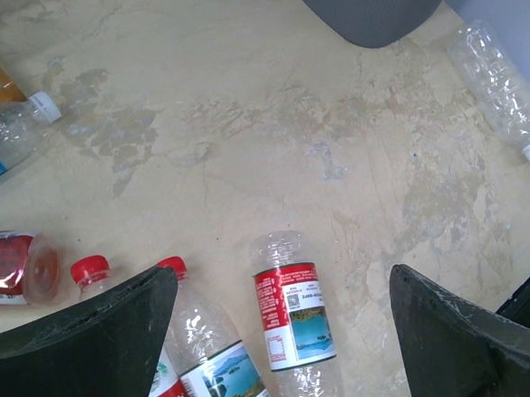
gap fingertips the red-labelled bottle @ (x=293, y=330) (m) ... 0.218
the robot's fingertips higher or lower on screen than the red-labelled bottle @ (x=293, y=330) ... higher
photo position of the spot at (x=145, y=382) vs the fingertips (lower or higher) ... lower
